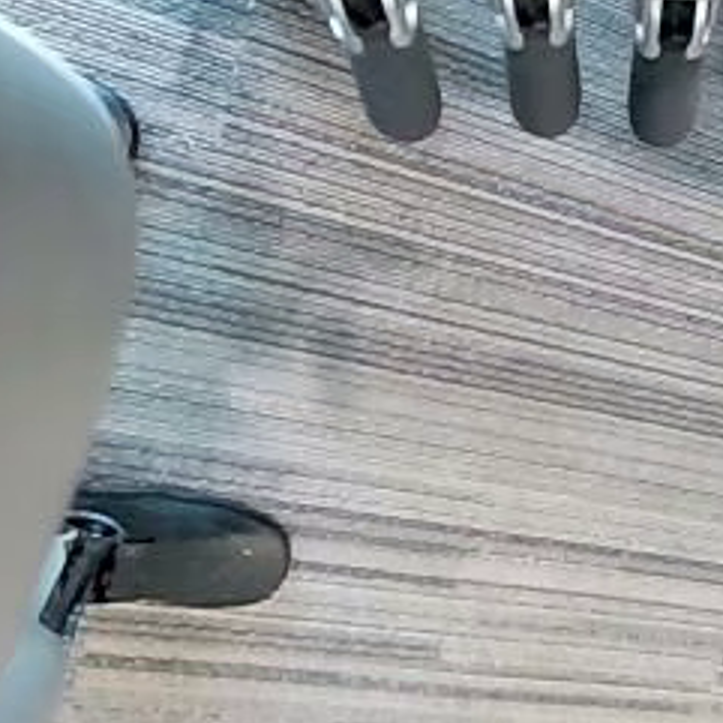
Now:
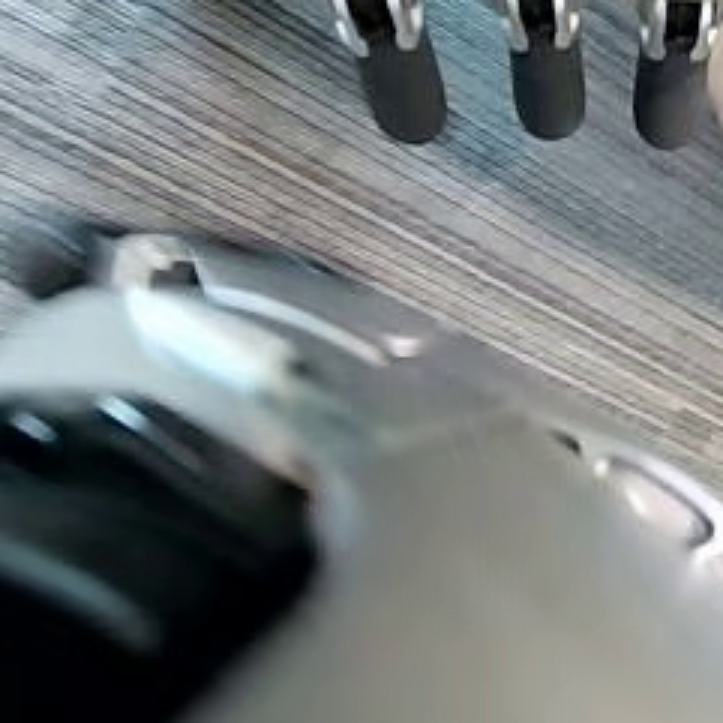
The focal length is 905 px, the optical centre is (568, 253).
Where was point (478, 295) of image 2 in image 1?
[607, 248]
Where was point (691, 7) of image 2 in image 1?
on the gripper
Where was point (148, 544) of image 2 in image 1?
moved
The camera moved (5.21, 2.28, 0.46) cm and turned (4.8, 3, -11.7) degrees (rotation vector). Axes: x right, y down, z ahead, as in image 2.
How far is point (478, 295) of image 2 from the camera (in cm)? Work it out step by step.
Match in image 1: (607, 248)
Lens distortion: small
Corrected for the turn = (607, 248) rotated by (-4.8, -3, 11.7) degrees = (552, 327)
Disparity in x = 552 - 478 = 74 px
Pixels from centre = 552 - 568 = -16 px
Depth = (focal length · move right - pixels from centre · move ahead) / disparity = (905 · 5.21 - (-16) · 0.46) / 74 = (4715.05 - (-7.36)) / 74 = 4722.41 / 74 = 63.8 cm
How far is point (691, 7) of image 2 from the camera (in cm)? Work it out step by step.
Match in image 1: it moves with the camera, so can't triangulate
Depth ≈ 16.6 cm
